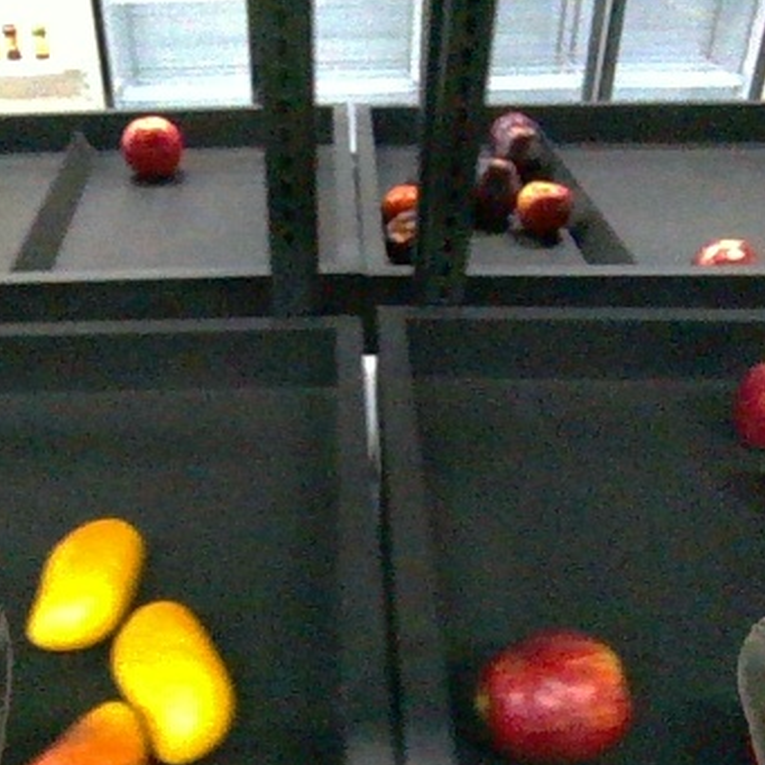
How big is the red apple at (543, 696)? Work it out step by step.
Physical size: about 8.8 cm
Edges: (476, 696), (629, 696)
Size in the image = 629 - 476 = 153 px
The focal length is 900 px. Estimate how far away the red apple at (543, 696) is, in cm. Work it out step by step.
Distance = focal length * physical size / size in the image = 900 * 8.8 / 153 = 51.8 cm
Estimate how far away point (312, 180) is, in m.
0.814
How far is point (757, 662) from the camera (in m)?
0.098
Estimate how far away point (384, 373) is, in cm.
80.8
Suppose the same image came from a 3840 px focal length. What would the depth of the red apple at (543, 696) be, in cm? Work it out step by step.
Distance = focal length * physical size / size in the image = 3840 * 8.8 / 153 = 220.9 cm
